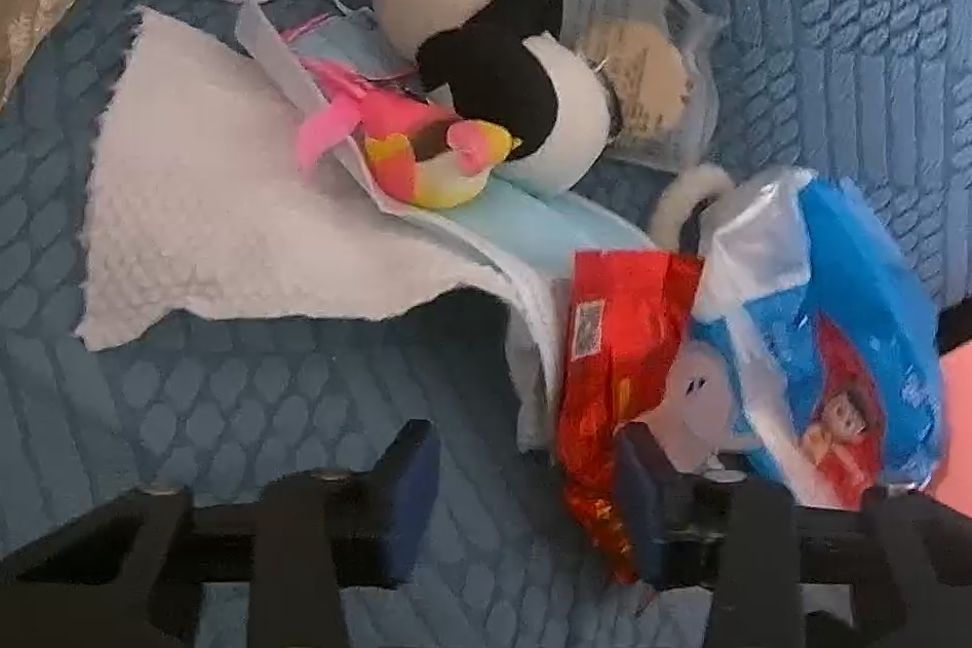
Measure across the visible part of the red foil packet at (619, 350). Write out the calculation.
Physical size ≈ 7.9 cm
Edges: (581, 527), (641, 249)
Size in pixels = √((641 − 581)² + (527 − 249)²) = 284 px
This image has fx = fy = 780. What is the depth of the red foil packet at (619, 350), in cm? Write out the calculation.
Depth = focal length × physical size / size in pixels = 780 × 7.9 / 284 = 21.7 cm
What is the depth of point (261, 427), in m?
0.178
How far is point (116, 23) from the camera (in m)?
0.192
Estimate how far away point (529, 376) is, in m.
0.201
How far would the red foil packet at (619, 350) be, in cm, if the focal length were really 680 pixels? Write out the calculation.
Depth = focal length × physical size / size in pixels = 680 × 7.9 / 284 = 18.9 cm
